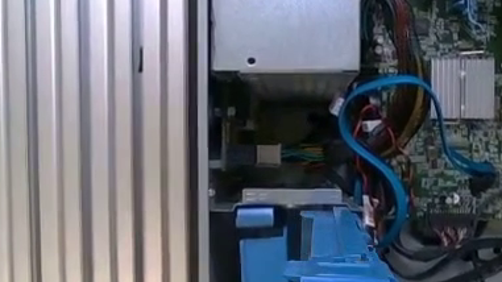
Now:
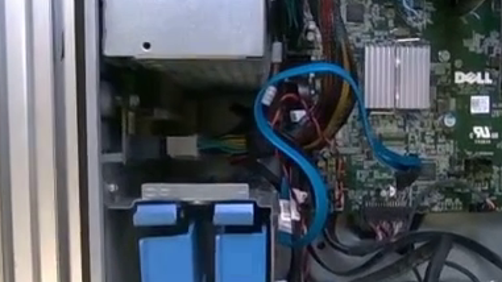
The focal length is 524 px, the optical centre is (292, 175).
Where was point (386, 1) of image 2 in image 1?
[451, 16]
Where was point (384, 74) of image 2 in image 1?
[449, 85]
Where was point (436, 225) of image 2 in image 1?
[499, 233]
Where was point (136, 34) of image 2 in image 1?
[242, 51]
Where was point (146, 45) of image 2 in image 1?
[251, 60]
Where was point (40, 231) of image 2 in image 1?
[118, 234]
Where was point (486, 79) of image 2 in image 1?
out of view
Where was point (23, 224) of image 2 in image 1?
[102, 228]
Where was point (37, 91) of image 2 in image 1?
[118, 103]
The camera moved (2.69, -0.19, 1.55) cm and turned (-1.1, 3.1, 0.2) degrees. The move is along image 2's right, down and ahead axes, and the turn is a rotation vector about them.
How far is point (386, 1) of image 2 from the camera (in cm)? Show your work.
Same point in image 1: (451, 16)
Lens distortion: small
Corrected for the turn = (451, 16) rotated by (1.1, -3.1, -0.2) degrees = (421, 7)
Disparity in x = 421 - 386 = 35 px
Pixels from centre = 421 - 292 = 129 px
Depth = (focal length · move right - pixels from centre · move ahead) / disparity = (524 · 2.69 - 129 · 1.55) / 35 = (1409.56 - 199.95) / 35 = 1209.61 / 35 = 34.6 cm
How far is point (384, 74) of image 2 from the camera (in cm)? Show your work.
Same point in image 1: (449, 85)
Lens distortion: small
Corrected for the turn = (449, 85) rotated by (1.1, -3.1, -0.2) degrees = (419, 76)
Disparity in x = 419 - 384 = 35 px
Pixels from centre = 419 - 292 = 127 px
Depth = (focal length · move right - pixels from centre · move ahead) / disparity = (524 · 2.69 - 127 · 1.55) / 35 = (1409.56 - 196.85) / 35 = 1212.71 / 35 = 34.6 cm
